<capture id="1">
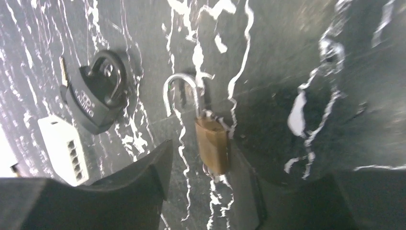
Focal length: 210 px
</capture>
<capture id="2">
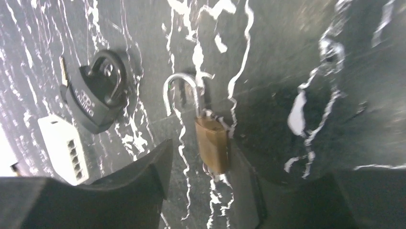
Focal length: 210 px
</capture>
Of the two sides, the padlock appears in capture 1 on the left.
